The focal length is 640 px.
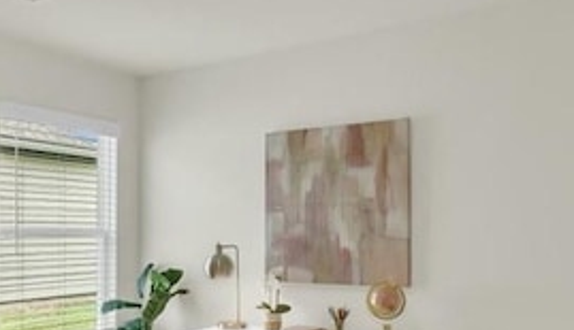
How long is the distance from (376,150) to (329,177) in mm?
317

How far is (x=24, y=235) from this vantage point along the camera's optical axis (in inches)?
148

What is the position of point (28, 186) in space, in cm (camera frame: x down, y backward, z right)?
(13, -381, -155)

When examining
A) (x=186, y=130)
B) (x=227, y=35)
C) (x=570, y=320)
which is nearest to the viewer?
(x=570, y=320)

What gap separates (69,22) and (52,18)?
3.6 inches

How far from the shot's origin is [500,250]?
313cm

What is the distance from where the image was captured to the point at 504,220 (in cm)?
314

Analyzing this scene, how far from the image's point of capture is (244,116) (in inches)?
160

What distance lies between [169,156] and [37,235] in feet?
3.35

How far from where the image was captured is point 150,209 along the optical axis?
14.6ft

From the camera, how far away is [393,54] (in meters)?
3.55

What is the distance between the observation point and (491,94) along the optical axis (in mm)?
3242

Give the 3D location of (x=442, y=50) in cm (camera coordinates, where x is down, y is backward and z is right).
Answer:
(-58, -340, 80)

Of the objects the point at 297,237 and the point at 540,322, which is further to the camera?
the point at 297,237

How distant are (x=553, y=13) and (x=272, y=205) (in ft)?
5.88

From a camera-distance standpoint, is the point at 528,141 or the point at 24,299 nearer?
the point at 528,141

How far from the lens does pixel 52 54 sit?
13.0 feet

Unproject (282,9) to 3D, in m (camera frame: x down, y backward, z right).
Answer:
(-0.76, -3.27, -0.02)

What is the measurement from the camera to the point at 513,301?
10.1ft

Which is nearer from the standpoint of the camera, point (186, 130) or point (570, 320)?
point (570, 320)

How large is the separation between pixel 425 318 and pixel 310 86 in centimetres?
148

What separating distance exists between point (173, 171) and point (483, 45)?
2.14 metres

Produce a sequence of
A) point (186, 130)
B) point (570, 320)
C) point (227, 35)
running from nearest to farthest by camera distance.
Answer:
point (570, 320)
point (227, 35)
point (186, 130)
